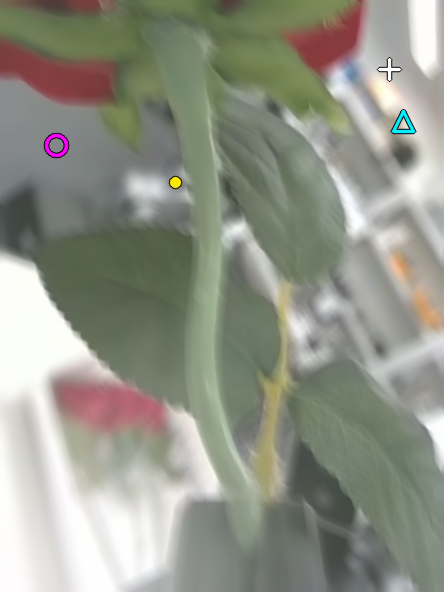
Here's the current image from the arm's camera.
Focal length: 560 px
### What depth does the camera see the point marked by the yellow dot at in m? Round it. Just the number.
2.2

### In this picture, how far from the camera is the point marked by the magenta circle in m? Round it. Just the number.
3.2

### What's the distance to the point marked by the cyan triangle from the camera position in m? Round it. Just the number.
5.9

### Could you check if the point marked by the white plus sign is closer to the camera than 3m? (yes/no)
no

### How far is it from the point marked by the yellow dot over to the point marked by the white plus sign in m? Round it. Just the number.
4.9

